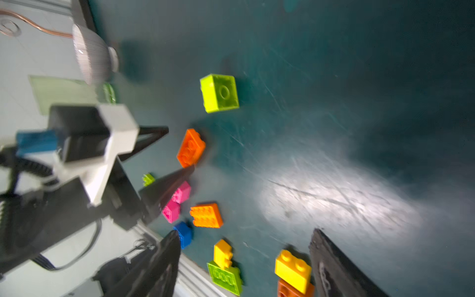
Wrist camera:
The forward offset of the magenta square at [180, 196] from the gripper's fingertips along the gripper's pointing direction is 16 cm.
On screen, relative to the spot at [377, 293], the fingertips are higher.
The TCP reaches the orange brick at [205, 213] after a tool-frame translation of 6 cm to the left, 12 cm down and 13 cm forward.
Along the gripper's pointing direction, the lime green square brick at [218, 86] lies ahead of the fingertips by 11 cm.
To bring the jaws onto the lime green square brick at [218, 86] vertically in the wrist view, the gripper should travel 6 cm up.
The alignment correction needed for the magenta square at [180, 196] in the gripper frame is 11 cm to the left and 12 cm down.
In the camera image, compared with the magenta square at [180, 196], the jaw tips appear lower.
